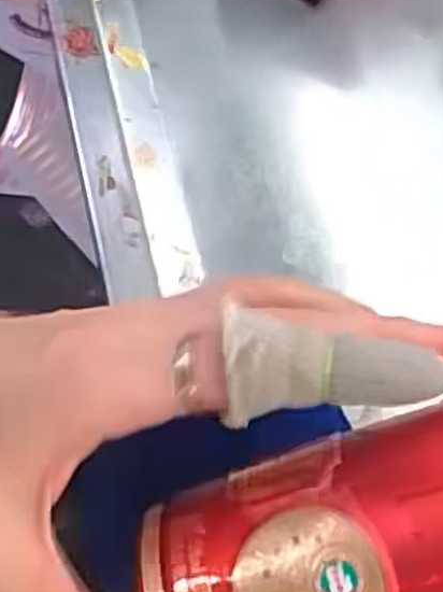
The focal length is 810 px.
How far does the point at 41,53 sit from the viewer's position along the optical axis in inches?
28.25

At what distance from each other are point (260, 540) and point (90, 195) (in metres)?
0.20

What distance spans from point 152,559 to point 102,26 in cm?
27.4

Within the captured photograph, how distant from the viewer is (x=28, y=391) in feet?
0.74

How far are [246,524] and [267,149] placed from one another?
209 mm

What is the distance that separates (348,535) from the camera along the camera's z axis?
0.22m

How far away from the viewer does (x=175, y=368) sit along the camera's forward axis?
215 millimetres

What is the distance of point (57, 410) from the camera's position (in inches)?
8.69

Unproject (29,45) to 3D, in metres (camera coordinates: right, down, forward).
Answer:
(-0.178, -0.231, 0.725)

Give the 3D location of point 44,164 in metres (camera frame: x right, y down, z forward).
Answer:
(-0.147, -0.110, 0.661)

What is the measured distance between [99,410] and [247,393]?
0.04 metres

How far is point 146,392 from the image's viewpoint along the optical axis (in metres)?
0.22

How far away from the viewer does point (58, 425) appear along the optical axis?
8.67 inches

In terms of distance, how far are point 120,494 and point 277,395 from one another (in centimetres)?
12.4

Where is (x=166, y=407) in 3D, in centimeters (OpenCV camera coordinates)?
(-1.5, 2.8, 21.7)

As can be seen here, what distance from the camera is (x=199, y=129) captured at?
394 millimetres

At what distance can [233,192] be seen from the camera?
15.14 inches
